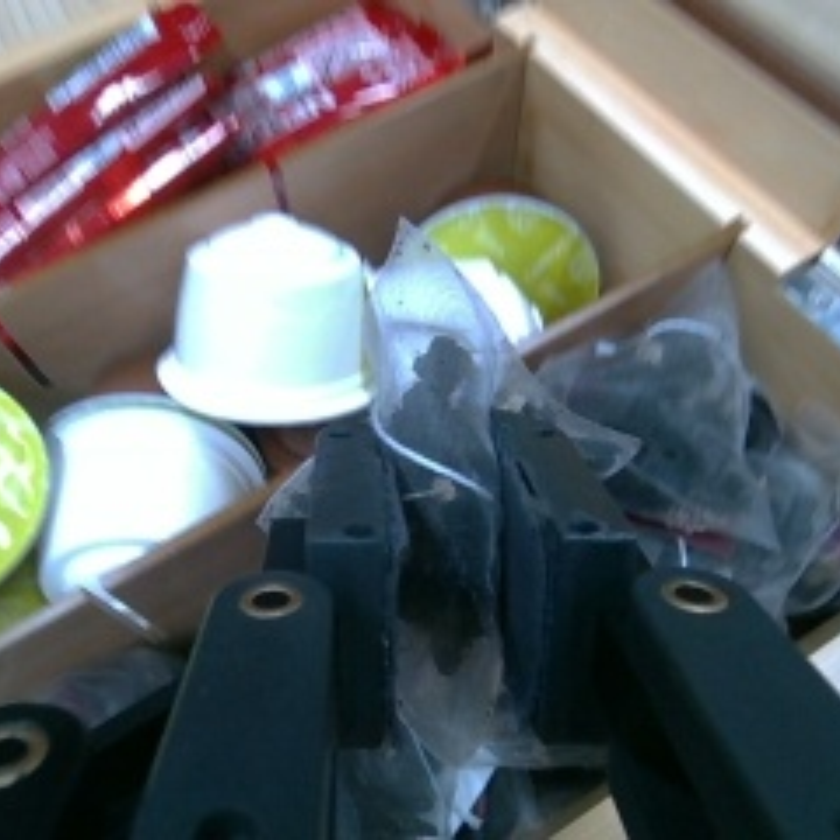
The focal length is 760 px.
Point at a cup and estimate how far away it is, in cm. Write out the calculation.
Position in the image: (260, 365)
Edges: (264, 215), (264, 425)
Apparent span = 425 - 215 = 210 px
Actual span ≈ 4.5 cm
Distance = focal length × actual span / apparent span = 760 × 4.5 / 210 = 16.3 cm
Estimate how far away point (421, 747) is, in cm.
10.6
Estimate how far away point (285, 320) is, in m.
0.154
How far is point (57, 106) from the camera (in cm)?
19.1
